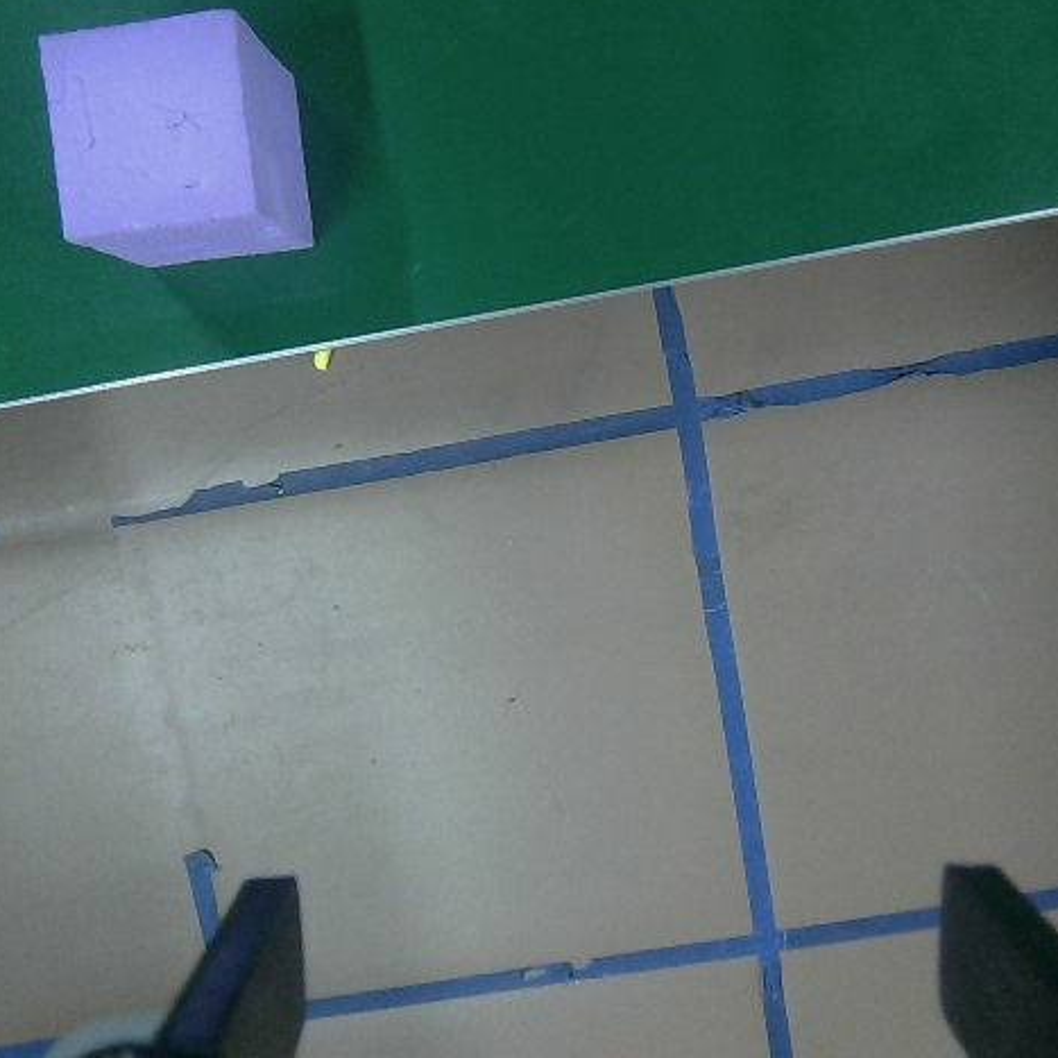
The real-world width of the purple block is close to 7.6 cm.
